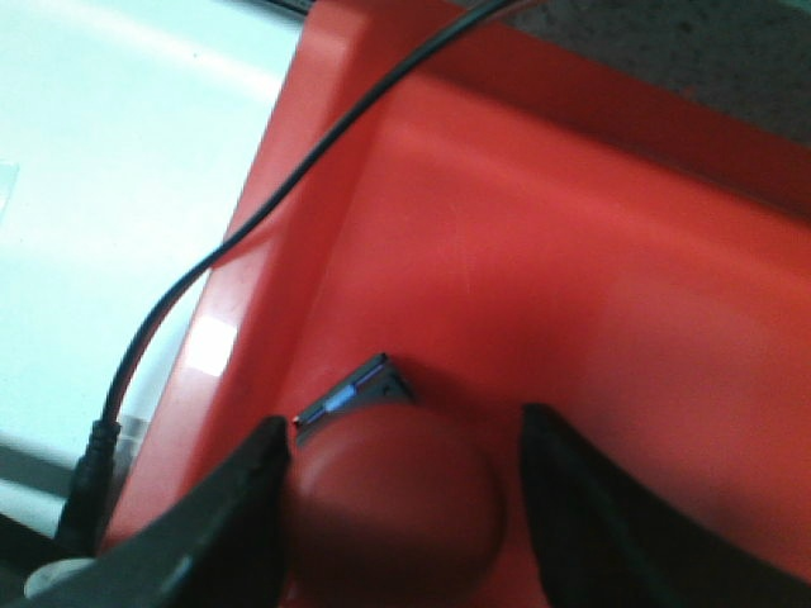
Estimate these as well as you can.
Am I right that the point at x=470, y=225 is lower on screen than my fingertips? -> No.
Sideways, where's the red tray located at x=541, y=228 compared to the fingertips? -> Looks like 1.6 inches to the right.
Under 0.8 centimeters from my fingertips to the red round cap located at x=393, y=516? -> no
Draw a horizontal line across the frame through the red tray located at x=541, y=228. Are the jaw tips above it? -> No.
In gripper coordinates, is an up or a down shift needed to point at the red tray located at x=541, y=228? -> Move up.
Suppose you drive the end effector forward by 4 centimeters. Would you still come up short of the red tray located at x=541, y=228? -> yes
